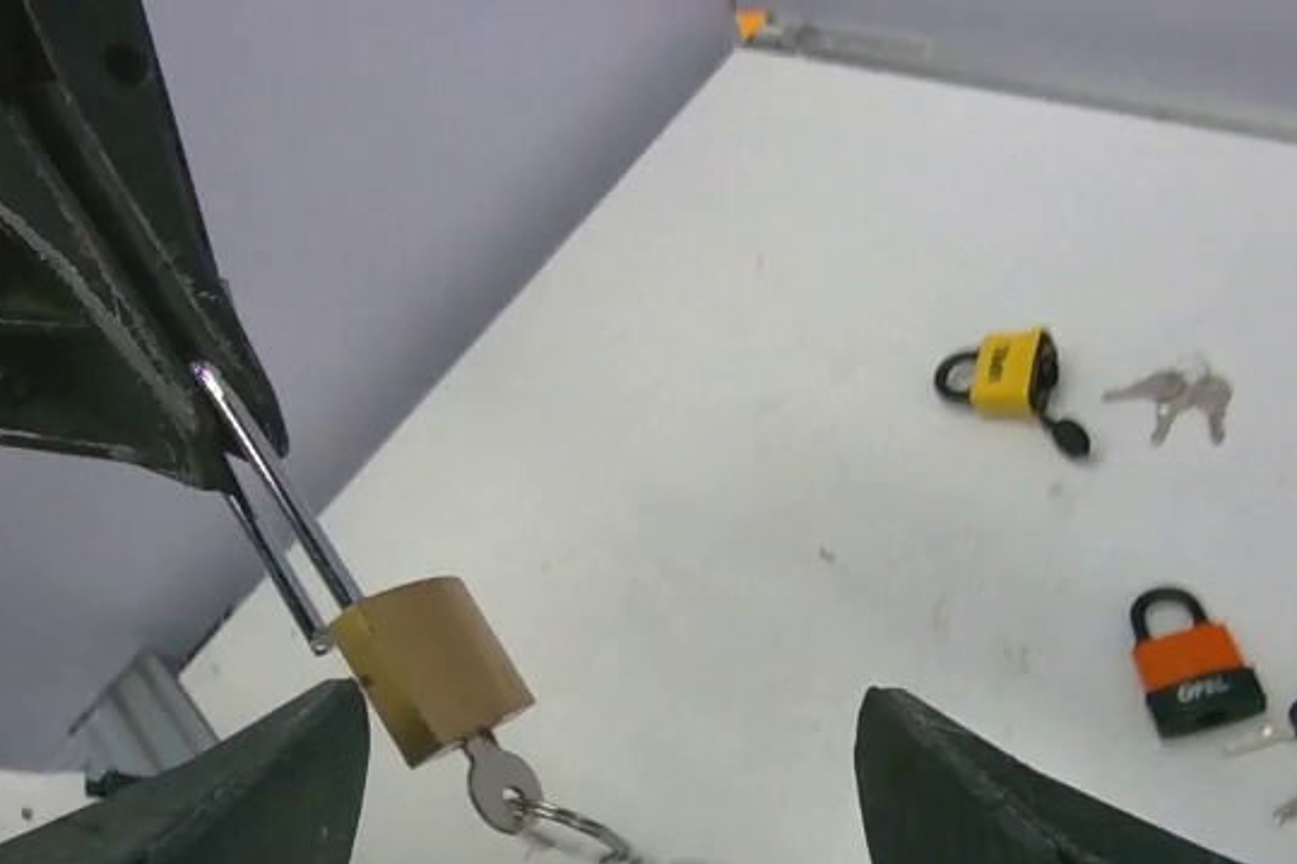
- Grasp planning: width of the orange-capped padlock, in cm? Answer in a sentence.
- I'd put it at 4.2 centimetres.
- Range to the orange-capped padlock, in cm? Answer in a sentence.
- I'd estimate 45.5 centimetres.
